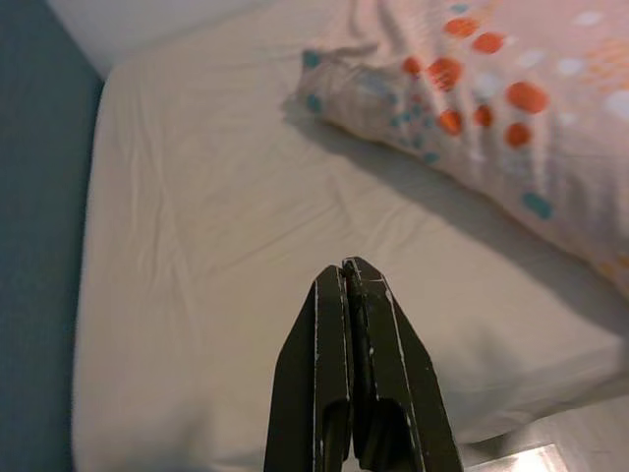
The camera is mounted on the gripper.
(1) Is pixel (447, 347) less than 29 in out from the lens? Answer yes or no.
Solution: yes
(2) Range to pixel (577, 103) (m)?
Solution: Roughly 0.346 m.
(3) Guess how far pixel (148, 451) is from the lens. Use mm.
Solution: I'd estimate 439 mm.
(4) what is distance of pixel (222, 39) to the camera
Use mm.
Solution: That's 845 mm.
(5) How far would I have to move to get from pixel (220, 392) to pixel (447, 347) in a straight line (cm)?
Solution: About 25.8 cm.
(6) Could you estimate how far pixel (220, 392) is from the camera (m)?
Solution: Estimated at 0.455 m.
